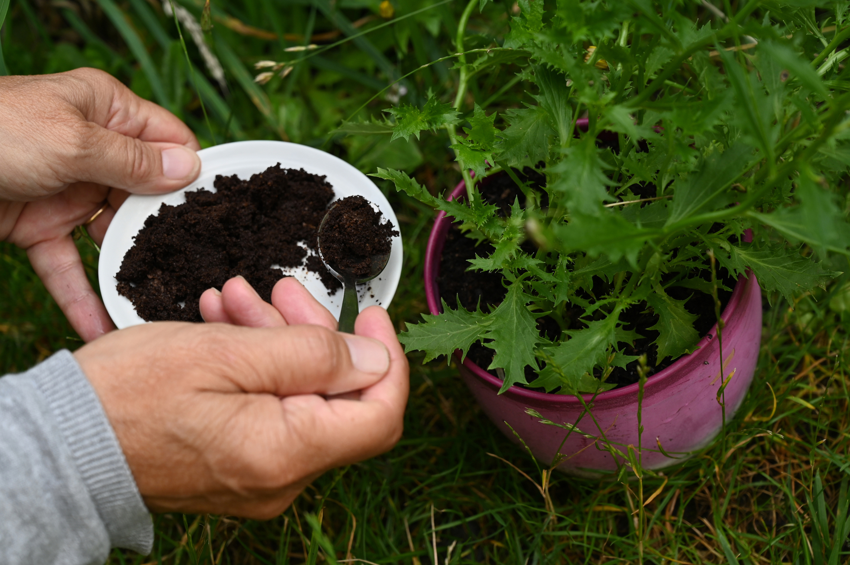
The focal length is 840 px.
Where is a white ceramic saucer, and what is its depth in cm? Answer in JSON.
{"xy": [248, 167], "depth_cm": 48.9}
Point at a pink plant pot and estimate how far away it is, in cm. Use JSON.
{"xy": [616, 409], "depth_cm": 37.9}
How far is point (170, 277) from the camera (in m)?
0.455
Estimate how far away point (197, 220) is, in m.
0.459
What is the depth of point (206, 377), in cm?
34.3
